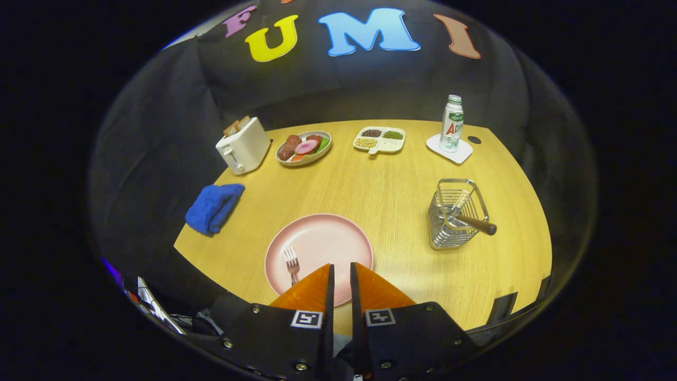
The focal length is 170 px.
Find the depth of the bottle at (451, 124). 14.7 inches
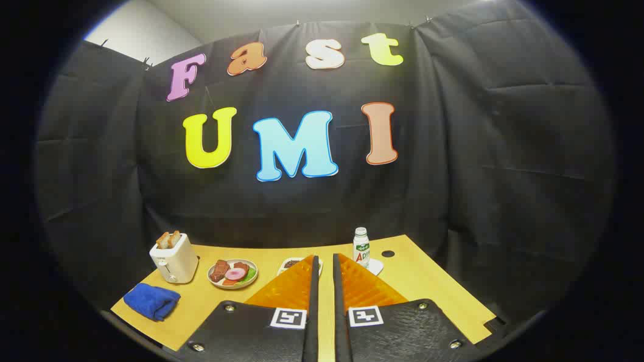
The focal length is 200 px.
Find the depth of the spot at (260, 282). 24.1 inches
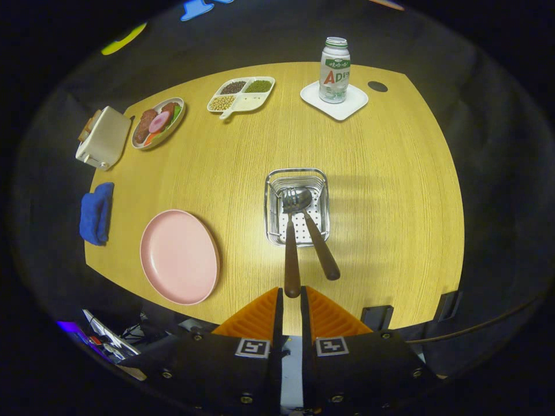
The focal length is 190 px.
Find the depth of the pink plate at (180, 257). 13.3 inches
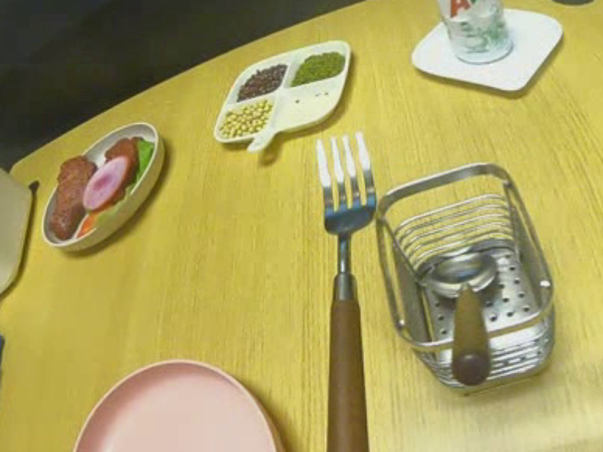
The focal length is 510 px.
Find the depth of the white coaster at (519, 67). 16.7 inches
